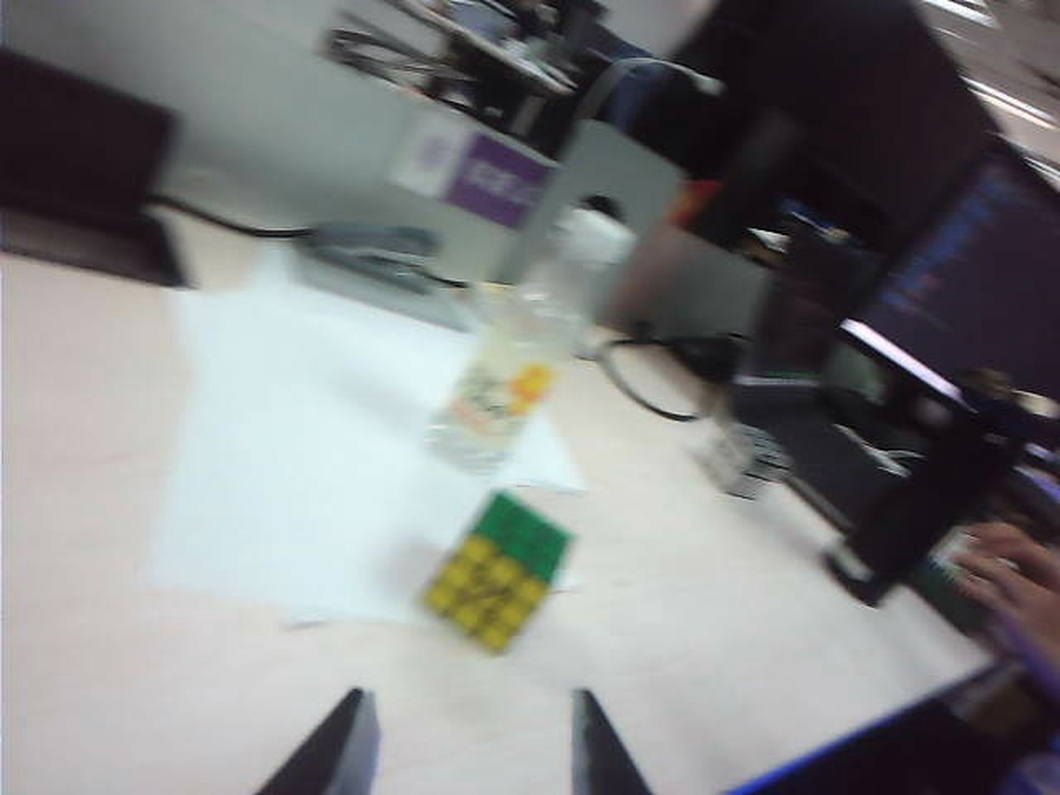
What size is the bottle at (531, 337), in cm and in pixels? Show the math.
Actual size ≈ 20.5 cm
Edge pixels: (457, 462), (603, 216)
Size in pixels = √((603 − 457)² + (462 − 216)²) = 286 px
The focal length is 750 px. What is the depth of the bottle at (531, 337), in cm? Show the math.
Distance from the camera = focal length × actual size / size in pixels = 750 × 20.5 / 286 = 53.8 cm
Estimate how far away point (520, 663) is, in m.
0.43
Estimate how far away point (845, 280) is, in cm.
101.4
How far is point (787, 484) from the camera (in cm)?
92.8
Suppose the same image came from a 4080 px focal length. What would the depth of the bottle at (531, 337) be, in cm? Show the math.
Distance from the camera = focal length × actual size / size in pixels = 4080 × 20.5 / 286 = 292.4 cm
